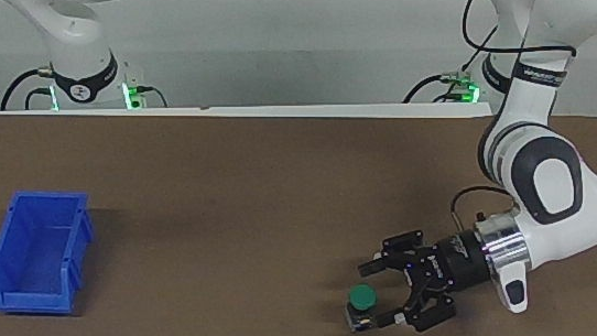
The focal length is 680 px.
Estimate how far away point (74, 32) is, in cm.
119.0
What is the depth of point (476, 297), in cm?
102.5
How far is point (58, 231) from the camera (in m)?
1.069
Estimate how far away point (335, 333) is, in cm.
98.9
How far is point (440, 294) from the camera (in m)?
0.902
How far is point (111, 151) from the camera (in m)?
1.186
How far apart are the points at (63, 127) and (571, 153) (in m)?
0.856
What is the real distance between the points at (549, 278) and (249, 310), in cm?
46.1
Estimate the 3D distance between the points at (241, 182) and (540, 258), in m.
0.506
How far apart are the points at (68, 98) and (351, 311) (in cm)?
72.3
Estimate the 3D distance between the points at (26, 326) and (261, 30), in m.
1.141
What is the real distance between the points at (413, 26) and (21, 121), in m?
1.094
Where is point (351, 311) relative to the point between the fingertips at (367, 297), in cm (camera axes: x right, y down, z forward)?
-1.9, 2.1, 3.3
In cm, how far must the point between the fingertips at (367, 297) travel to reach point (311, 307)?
10.5
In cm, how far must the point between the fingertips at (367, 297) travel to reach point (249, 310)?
18.1
